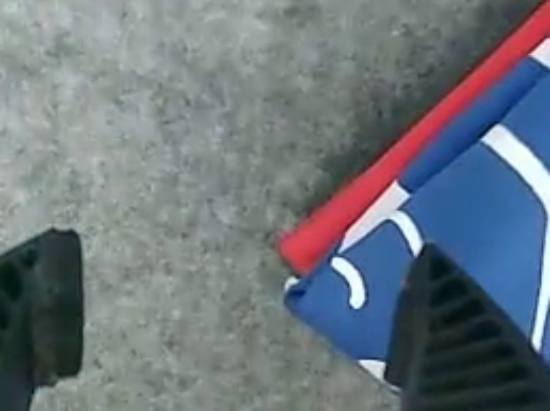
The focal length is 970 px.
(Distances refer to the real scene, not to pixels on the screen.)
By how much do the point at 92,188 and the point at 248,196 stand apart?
3.8cm

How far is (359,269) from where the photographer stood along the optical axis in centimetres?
19.1

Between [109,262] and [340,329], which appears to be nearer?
[340,329]

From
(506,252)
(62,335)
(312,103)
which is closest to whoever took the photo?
(62,335)

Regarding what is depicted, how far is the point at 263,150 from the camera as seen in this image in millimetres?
232

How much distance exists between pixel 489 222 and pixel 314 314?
3.7cm

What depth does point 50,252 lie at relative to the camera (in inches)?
4.93

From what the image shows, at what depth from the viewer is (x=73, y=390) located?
0.254 m

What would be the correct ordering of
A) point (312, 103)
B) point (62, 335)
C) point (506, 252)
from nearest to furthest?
point (62, 335)
point (506, 252)
point (312, 103)

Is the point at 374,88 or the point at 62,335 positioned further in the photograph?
the point at 374,88

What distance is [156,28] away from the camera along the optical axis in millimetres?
216

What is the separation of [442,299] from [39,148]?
0.129 m

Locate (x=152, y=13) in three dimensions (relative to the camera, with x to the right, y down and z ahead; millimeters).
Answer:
(-27, -43, 214)

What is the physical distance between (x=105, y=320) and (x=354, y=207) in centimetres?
7.8

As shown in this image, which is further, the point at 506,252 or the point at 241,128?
the point at 241,128

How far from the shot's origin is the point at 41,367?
122mm

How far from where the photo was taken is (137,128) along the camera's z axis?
8.88 inches

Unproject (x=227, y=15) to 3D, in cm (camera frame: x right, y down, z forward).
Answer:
(-1.0, -4.3, 21.7)

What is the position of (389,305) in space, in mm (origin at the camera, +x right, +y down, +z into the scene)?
(21, 18, 189)

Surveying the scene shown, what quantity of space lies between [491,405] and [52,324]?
5.2 cm

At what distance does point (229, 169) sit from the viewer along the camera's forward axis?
0.233 m

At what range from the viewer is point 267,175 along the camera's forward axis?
0.770ft

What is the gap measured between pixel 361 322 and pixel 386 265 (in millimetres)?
12
